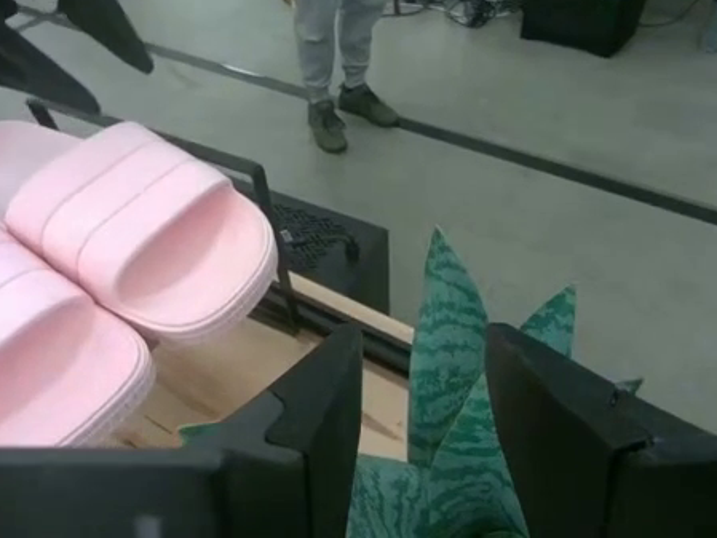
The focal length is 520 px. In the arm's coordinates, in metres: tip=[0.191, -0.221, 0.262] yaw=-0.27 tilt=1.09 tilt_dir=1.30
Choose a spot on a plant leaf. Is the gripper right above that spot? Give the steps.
Plant leaf: pixel (446, 364)
Going straight down, the gripper lands at: (404, 505)
Gap right in the picture ≈ 0.019 m
Gap up in the picture ≈ 0.055 m
Picture right, in the arm's axes = (cos(yaw), sin(yaw)) = (cos(-0.27), sin(-0.27)) = (0.964, -0.267)
Picture up, in the arm's axes = (-sin(yaw), cos(yaw)) = (0.267, 0.964)
Move = gap right · picture right + gap up · picture up = 0.019 · (0.964, -0.267) + 0.055 · (0.267, 0.964) = (0.033, 0.048) m
New position = tip + move = (0.191, -0.221) + (0.033, 0.048) = (0.224, -0.173) m
Length of the move = √(0.033² + 0.048²) = 0.058 m
Lined up (within 0.02 m)? 0.058 ≥ 0.02, so no
